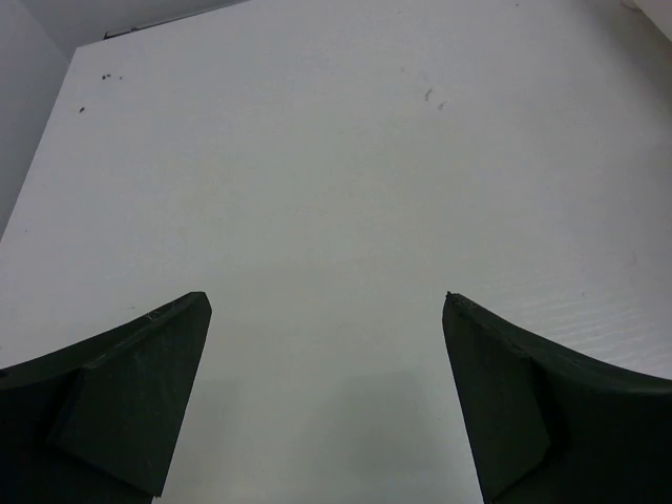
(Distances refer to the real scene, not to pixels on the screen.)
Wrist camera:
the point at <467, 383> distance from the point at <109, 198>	30.6 centimetres.
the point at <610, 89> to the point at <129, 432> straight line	33.7 centimetres.
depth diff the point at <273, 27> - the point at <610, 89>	12.5 centimetres.
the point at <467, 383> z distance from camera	12.2 centimetres.
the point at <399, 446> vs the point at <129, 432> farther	The point at <399, 446>.
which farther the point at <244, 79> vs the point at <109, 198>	The point at <244, 79>.
